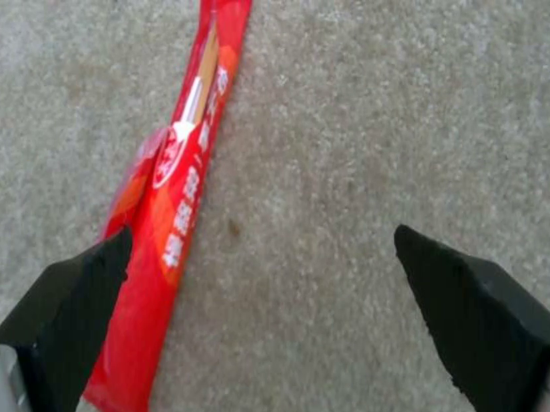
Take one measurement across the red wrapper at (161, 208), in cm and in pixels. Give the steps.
Actual span ≈ 4.7 cm
Edges: (116, 197), (195, 216)
Span in pixels = √((195 - 116)² + (216 - 197)²) = 81 px
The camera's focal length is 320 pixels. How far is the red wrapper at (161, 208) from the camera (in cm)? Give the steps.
Depth = focal length · actual span / span in pixels = 320 · 4.7 / 81 = 18.6 cm
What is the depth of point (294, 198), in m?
0.187
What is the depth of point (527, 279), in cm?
14.6
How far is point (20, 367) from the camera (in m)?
0.074
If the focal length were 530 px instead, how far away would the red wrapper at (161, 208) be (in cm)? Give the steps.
Depth = focal length · actual span / span in pixels = 530 · 4.7 / 81 = 30.8 cm
